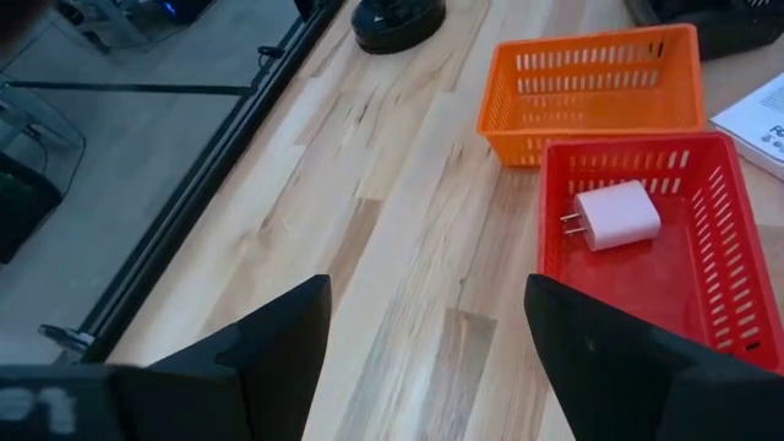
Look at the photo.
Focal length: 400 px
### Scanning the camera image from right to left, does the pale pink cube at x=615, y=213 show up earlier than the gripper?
Yes

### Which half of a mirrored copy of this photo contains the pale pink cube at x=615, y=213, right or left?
Left

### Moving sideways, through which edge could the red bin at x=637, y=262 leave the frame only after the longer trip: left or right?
Left

